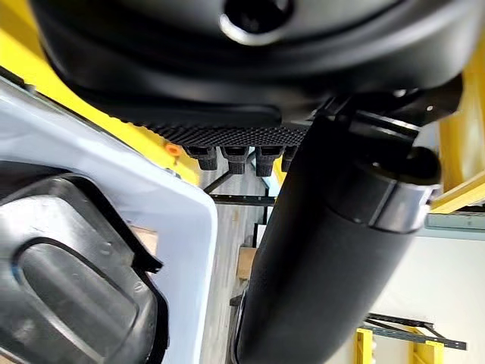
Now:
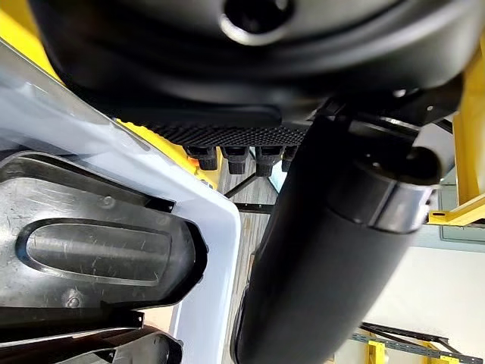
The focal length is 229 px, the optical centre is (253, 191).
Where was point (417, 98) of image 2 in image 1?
on the gripper
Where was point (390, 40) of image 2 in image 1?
on the gripper
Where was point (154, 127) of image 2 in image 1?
on the gripper
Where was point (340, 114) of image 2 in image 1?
on the gripper
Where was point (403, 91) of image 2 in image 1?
on the gripper
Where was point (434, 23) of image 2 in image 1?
on the gripper
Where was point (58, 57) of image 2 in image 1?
on the gripper
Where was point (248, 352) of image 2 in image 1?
on the gripper
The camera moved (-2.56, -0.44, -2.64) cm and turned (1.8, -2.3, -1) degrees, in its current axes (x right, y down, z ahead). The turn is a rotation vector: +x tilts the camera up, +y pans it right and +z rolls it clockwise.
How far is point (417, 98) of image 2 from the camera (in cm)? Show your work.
Match in image 1: it moves with the camera, so can't triangulate
Depth ≈ 5.2 cm
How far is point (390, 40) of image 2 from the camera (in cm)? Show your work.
Match in image 1: it moves with the camera, so can't triangulate
Depth ≈ 4.2 cm
